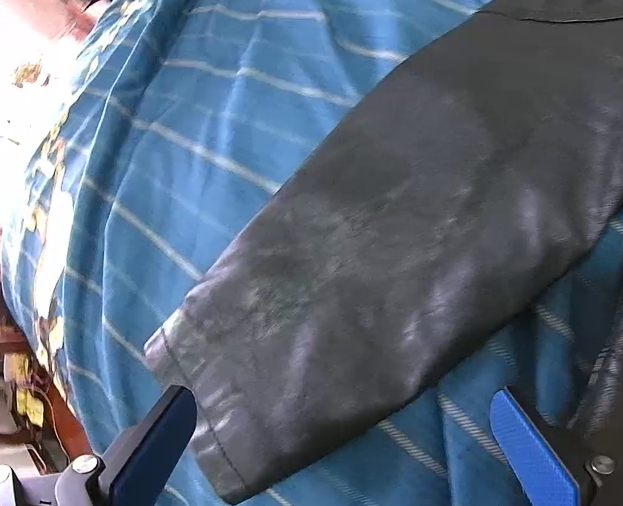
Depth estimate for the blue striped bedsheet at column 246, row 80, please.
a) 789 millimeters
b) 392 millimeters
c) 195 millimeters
c
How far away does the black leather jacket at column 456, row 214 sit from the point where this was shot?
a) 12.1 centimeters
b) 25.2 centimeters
a
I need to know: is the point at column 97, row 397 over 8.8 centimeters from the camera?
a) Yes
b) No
a
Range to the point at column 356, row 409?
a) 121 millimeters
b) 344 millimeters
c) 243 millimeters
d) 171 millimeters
a
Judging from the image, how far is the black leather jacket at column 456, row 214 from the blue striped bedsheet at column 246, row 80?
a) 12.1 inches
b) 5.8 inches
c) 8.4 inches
b
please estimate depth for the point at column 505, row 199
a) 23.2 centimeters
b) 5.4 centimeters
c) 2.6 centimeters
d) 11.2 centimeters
d
